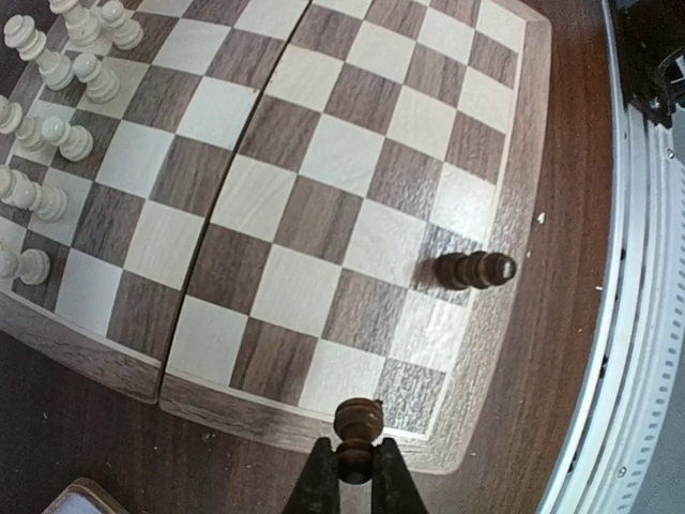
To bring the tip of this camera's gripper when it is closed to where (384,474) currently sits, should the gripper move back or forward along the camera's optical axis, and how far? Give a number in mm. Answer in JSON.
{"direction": "back", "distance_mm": 21}

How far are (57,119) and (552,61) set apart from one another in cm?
30.1

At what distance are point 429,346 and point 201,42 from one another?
177 mm

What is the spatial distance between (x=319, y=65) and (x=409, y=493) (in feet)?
0.542

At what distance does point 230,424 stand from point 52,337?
0.090 m

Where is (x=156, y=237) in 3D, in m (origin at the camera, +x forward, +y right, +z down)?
(0.132, -0.080, -0.012)

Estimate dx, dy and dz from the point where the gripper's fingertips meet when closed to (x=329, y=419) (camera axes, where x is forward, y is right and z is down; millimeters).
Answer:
(49, -11, 11)

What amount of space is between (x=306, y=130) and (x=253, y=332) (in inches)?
3.43

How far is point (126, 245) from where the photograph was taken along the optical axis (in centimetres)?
13.0

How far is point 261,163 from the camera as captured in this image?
142mm

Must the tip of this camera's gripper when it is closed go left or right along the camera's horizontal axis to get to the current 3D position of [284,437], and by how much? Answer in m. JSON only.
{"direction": "left", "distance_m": 0.030}

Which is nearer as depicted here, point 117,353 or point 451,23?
point 117,353

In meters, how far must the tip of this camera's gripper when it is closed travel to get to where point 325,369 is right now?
0.053

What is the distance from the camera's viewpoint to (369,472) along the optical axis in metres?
0.084

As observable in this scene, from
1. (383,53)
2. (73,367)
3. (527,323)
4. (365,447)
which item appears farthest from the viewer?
(527,323)

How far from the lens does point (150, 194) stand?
132 millimetres

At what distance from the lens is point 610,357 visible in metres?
0.205

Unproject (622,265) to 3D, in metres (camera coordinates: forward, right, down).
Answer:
(0.212, 0.197, -0.002)

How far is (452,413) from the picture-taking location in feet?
0.504

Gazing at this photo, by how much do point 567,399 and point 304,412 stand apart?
172 millimetres

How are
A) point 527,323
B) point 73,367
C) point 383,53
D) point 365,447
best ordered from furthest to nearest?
point 527,323 → point 383,53 → point 73,367 → point 365,447

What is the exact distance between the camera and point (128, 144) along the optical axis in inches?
5.15

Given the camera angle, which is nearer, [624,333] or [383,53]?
[383,53]

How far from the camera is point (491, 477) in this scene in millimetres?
184

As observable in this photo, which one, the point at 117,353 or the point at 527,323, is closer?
the point at 117,353

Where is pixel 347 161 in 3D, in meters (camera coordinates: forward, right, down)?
(0.149, -0.002, -0.045)

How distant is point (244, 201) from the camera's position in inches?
5.51
